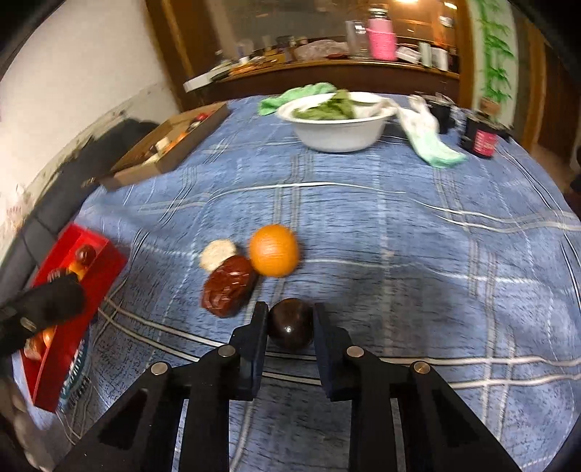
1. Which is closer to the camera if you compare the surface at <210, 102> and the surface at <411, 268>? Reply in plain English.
Weighing the surface at <210, 102> against the surface at <411, 268> for camera distance, the nearer is the surface at <411, 268>.
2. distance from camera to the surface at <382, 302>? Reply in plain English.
Relative to the camera, the surface at <382, 302> sits at a depth of 5.0 in.
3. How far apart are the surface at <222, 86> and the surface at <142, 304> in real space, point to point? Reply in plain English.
The direct distance between the surface at <222, 86> and the surface at <142, 304> works out to 38.9 in.
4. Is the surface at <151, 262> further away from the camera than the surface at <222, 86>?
No
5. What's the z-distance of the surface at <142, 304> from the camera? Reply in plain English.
The camera sees the surface at <142, 304> at a depth of 6.3 in.
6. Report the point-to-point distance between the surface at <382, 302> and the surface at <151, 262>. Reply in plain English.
As the crow flies, the surface at <382, 302> to the surface at <151, 262> is 7.9 in.
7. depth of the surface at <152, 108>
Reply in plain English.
From the viewpoint of this photo, the surface at <152, 108> is 43.2 in away.
